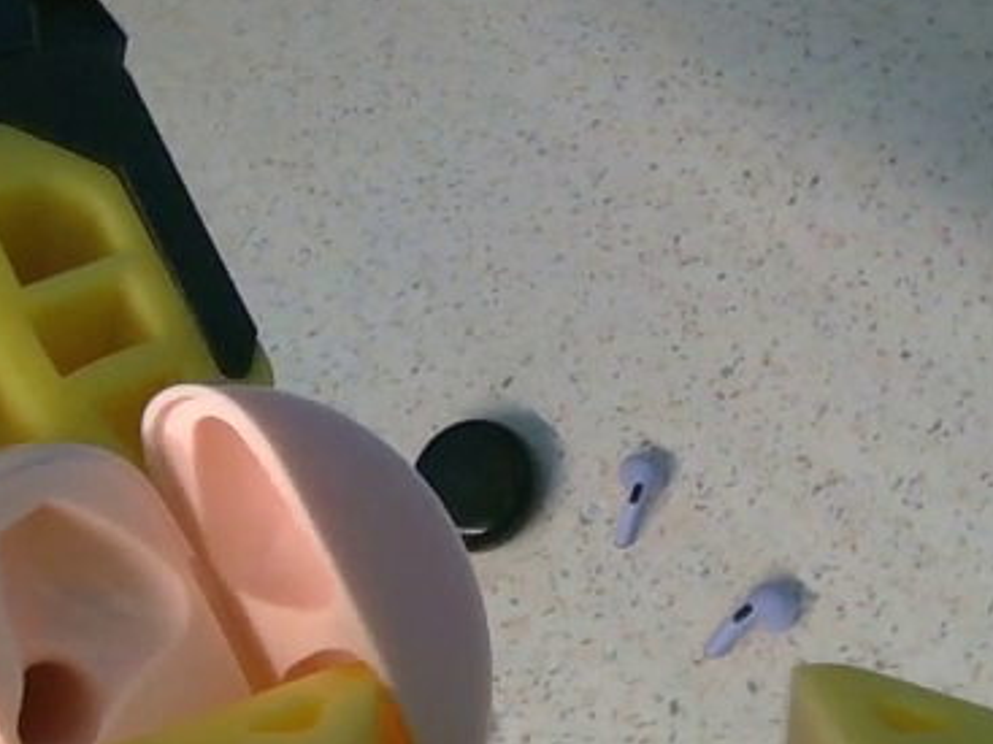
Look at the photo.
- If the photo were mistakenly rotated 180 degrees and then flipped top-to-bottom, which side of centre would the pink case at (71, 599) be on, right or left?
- Right
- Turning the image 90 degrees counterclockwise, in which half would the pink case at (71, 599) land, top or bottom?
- Bottom
